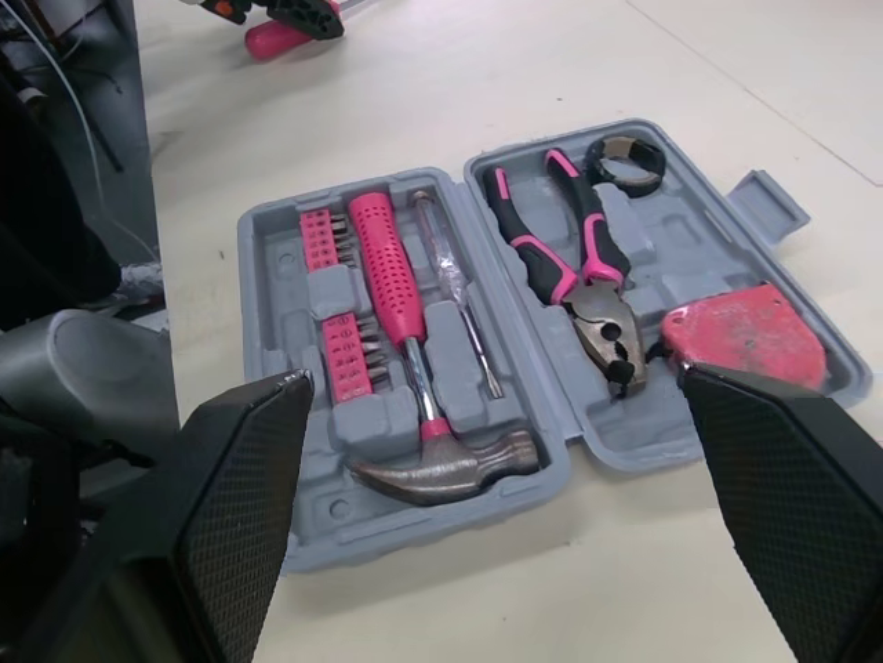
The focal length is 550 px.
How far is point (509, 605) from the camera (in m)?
0.20
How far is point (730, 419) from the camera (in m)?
0.08
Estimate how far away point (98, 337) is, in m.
0.37
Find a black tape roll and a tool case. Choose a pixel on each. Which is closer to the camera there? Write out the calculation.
Black tape roll: pixel (642, 152), depth ~ 31.4 cm
Tool case: pixel (694, 242), depth ~ 27.4 cm
Comparison: 27.4 < 31.4
Closer to the camera: tool case
